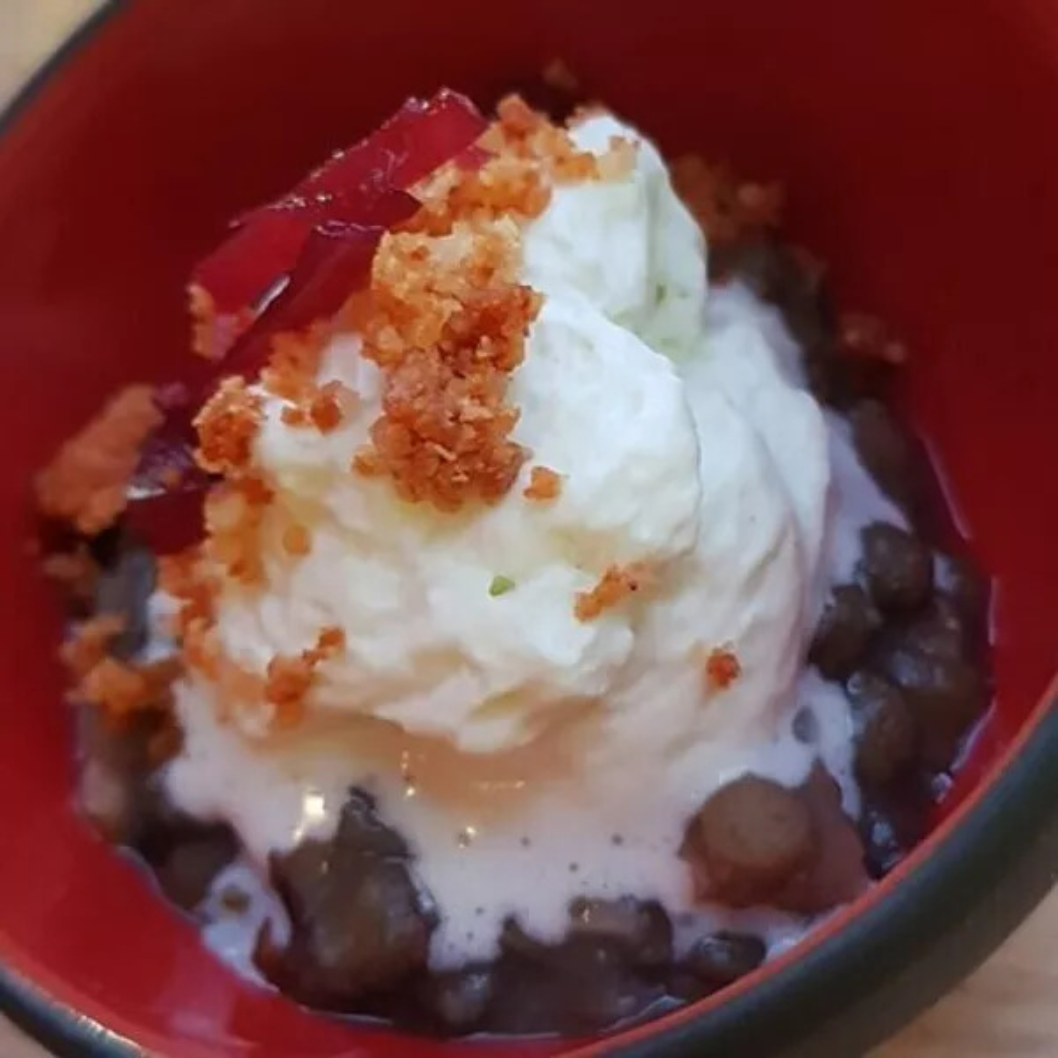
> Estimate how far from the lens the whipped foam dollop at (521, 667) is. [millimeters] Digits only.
243
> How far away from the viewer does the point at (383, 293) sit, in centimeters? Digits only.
24.4
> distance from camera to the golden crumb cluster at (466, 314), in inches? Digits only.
9.5
